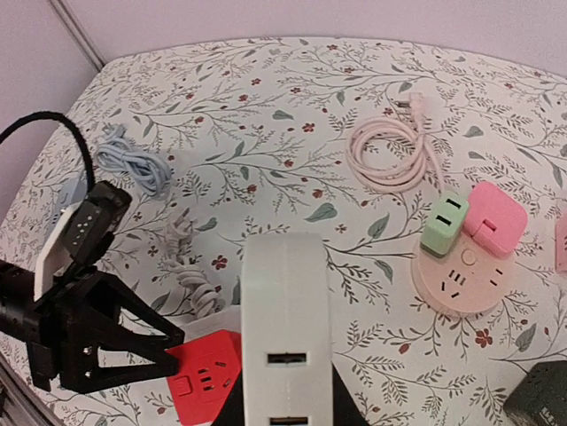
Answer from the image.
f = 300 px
What's the camera depth reading for the spot at pixel column 168, row 100? -> 47.7 centimeters
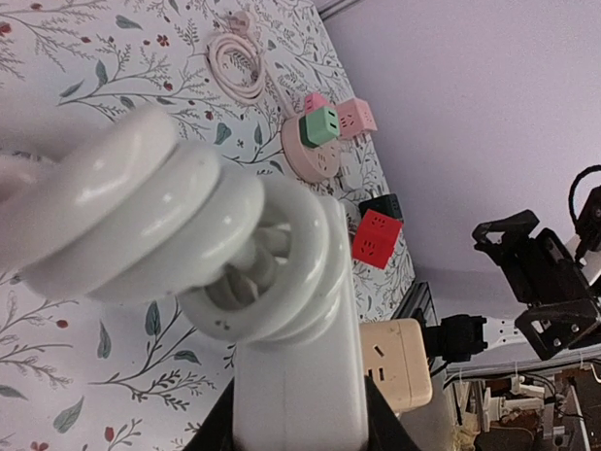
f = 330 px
What's the camera depth reading for the spot at pixel column 556, row 146? -> 53.7 centimeters
